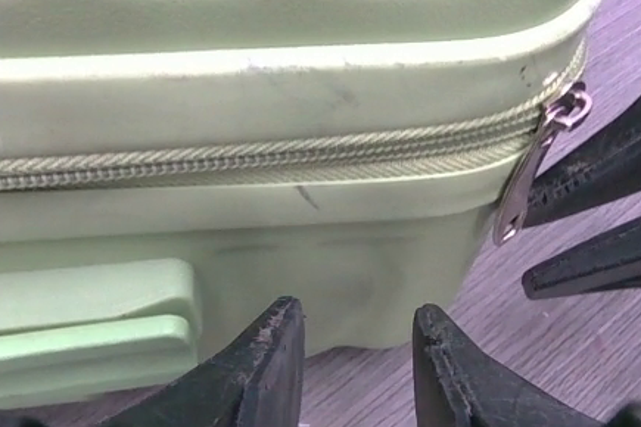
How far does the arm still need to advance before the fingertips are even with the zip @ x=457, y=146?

1.1 centimeters forward.

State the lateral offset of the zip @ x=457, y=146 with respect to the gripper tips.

For the zip @ x=457, y=146: 2.0 centimeters to the right.

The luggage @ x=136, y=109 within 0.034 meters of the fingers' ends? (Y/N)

N

